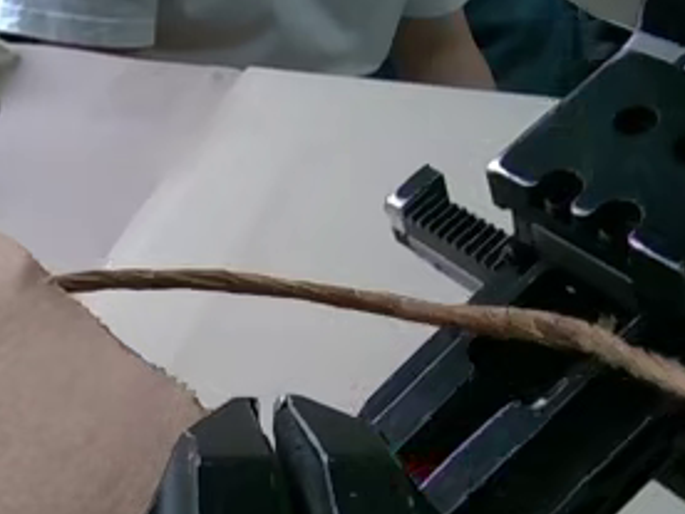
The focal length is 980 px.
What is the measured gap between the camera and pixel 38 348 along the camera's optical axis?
120mm

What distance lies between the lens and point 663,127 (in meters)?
0.14

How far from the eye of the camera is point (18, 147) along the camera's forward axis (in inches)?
23.14

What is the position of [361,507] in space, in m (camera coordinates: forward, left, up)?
(0.070, -0.001, -0.018)

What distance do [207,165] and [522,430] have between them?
47.7 centimetres

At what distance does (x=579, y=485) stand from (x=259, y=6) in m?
0.78

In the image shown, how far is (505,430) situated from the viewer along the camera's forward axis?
0.427 ft

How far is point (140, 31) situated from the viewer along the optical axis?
847 mm

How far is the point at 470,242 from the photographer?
0.537 feet

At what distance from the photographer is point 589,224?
133 mm

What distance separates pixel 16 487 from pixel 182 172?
1.586ft

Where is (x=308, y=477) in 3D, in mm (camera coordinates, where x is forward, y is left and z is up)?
(75, 3, -17)

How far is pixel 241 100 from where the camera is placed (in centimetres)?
72.3

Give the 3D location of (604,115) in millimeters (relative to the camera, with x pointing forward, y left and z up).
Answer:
(142, -35, 19)

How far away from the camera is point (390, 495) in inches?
2.82
